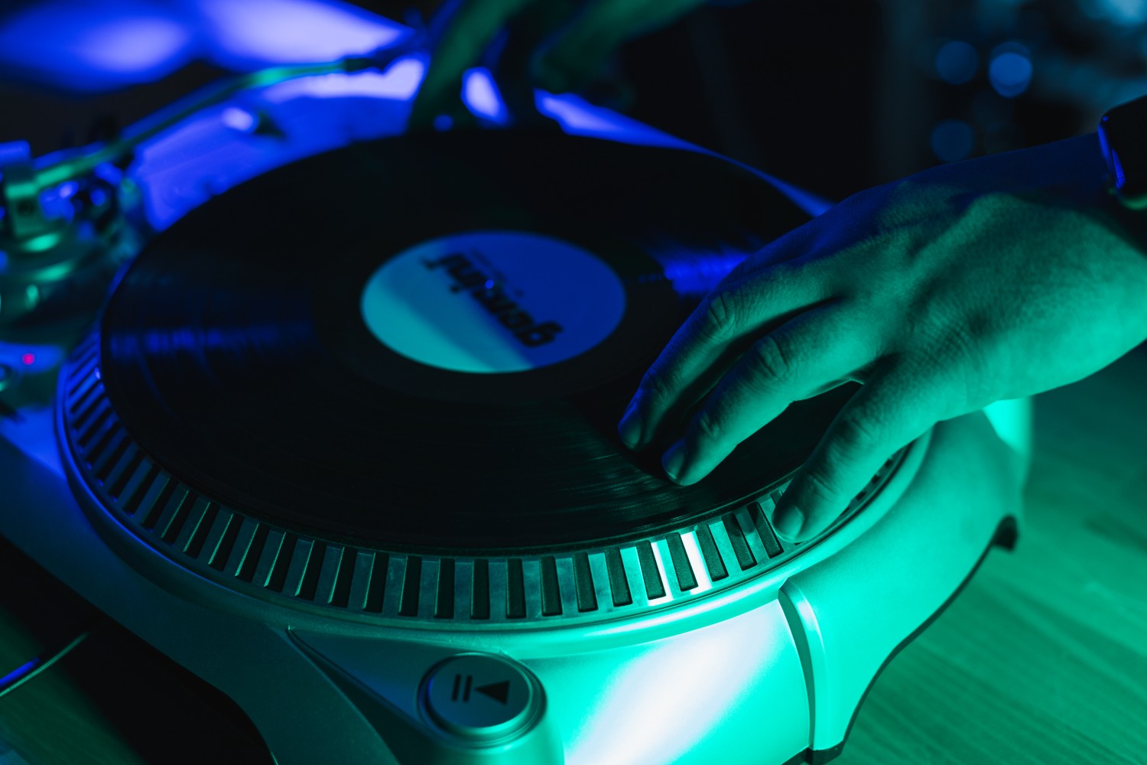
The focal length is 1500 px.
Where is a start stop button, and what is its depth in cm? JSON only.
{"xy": [481, 698], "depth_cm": 46.0}
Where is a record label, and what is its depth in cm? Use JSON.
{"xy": [493, 302], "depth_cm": 58.4}
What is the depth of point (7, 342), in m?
0.59
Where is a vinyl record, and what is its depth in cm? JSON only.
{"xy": [440, 339], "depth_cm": 56.6}
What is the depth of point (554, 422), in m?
0.52
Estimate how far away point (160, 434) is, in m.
0.51
